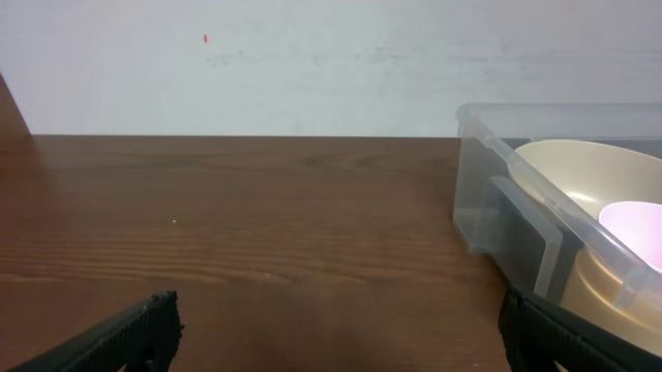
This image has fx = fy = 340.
**gap between jaw tips and the cream bowl near 590,169?**
The fingertips are 38.1 centimetres from the cream bowl near 590,169.

